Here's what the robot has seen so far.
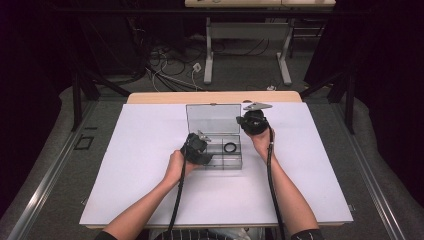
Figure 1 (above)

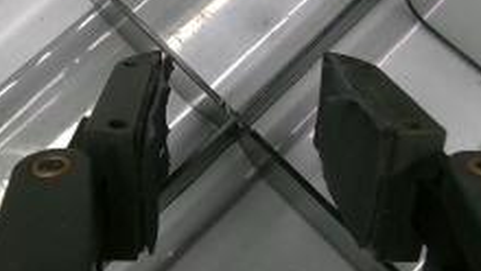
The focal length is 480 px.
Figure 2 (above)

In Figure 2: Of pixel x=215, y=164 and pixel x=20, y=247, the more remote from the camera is pixel x=215, y=164.
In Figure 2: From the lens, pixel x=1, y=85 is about 122 mm away.
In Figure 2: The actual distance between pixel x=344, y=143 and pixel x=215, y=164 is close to 47 mm.
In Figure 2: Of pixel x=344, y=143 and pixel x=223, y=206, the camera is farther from pixel x=223, y=206.
